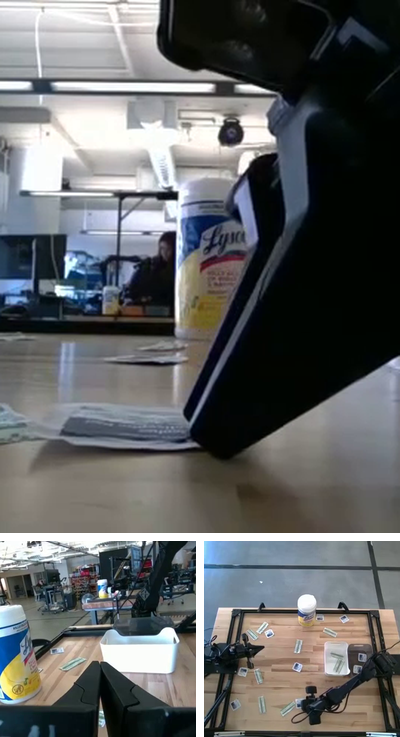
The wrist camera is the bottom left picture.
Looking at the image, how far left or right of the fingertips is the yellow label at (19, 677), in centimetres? 15.5 centimetres left
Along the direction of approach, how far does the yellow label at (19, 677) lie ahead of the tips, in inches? 9.2 inches
